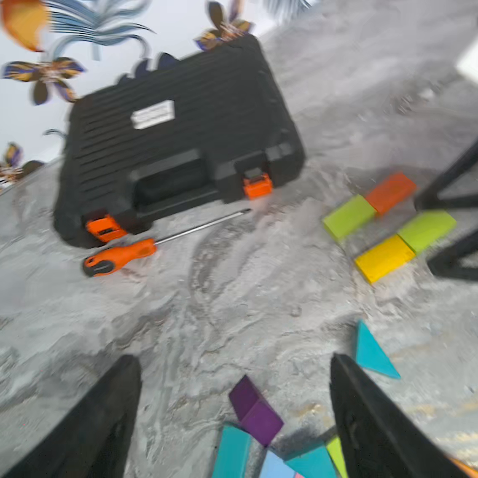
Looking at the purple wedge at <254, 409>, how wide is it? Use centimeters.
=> Around 3.5 cm, I'd say.
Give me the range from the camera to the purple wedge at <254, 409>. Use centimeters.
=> About 28.5 cm.
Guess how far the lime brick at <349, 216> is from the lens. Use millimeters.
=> The depth is 368 mm.
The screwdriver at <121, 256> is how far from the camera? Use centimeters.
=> Roughly 41.1 cm from the viewpoint.
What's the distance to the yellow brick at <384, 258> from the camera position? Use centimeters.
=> The yellow brick at <384, 258> sits about 33.4 cm away.
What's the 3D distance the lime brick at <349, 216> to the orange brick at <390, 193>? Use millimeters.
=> roughly 61 mm
